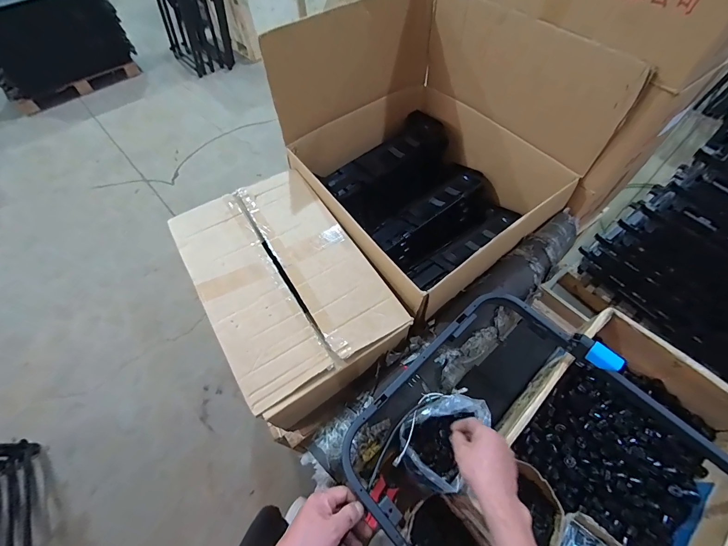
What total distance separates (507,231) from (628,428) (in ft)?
1.621

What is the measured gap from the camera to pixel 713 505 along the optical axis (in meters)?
0.606

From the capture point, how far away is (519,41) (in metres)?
0.762

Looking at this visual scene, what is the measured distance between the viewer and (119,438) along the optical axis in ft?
4.557

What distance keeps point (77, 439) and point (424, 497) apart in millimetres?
1504

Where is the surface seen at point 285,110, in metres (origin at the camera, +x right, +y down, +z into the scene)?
(-0.198, -0.409, 0.828)

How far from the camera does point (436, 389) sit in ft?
2.166

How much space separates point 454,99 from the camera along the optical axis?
1.017 meters

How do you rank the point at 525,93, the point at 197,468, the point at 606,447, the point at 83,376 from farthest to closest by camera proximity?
the point at 83,376
the point at 197,468
the point at 525,93
the point at 606,447

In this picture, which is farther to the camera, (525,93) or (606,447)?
(525,93)

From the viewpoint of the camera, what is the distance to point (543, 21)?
0.698 metres

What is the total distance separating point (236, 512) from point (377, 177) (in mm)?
1324

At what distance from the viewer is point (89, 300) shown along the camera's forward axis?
68.77 inches

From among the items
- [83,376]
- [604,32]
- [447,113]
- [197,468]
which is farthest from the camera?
[83,376]

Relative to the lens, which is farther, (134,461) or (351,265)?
(134,461)

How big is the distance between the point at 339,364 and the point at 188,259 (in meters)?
0.427

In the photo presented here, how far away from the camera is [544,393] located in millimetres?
639

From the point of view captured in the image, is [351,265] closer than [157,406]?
Yes

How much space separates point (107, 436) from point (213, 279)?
3.987ft

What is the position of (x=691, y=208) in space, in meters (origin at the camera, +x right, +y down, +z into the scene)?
(1.142, -0.225, 1.146)

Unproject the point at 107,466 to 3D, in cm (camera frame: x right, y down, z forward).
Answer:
(-104.8, 79.0, 134.6)

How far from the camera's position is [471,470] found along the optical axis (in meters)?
0.484

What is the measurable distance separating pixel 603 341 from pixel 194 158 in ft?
8.004
